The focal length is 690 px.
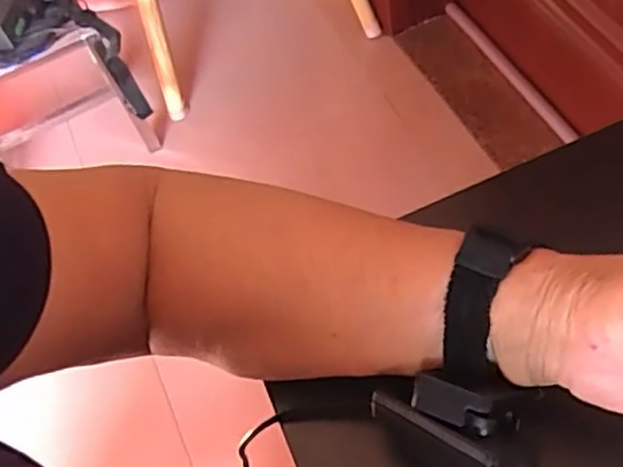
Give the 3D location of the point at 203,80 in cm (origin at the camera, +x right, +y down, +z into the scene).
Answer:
(-29.0, -43.7, 203.6)

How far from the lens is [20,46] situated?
1194 mm

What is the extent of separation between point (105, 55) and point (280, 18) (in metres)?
0.797

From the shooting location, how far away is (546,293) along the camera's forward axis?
0.828ft

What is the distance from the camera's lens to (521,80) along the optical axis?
4.821ft

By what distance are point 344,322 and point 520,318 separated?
7.7 cm

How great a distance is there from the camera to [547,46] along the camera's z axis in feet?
4.449

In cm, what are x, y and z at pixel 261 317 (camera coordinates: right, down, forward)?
(-1.9, 3.6, 31.2)

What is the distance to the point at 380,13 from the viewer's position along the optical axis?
4.942ft

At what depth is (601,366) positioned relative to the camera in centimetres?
24.5

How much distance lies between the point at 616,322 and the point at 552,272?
0.034 m

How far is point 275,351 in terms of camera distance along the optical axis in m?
0.321

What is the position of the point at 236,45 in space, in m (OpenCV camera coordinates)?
(-0.197, -0.536, 2.009)

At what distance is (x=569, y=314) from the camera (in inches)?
9.66

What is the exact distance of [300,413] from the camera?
343mm
